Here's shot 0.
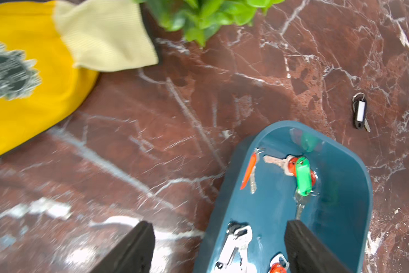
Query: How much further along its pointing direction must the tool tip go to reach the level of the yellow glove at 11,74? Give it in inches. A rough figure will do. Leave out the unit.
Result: 4
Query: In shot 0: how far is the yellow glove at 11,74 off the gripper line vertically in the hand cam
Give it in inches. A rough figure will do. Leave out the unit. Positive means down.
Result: -2
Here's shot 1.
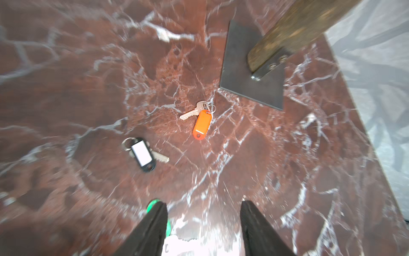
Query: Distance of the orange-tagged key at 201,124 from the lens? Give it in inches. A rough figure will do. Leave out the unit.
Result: 9
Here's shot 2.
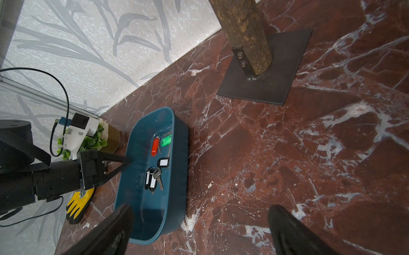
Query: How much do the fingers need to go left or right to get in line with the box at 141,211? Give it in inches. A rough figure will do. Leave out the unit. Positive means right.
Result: -6
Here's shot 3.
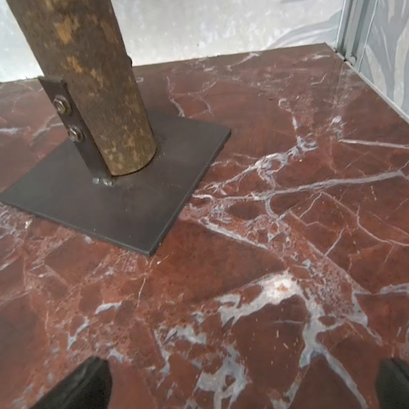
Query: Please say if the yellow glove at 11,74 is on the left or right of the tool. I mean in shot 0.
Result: left
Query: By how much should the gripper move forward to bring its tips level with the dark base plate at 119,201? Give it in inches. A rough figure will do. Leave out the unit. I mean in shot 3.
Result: 5
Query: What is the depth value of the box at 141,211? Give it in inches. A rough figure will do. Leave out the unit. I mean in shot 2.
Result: 14
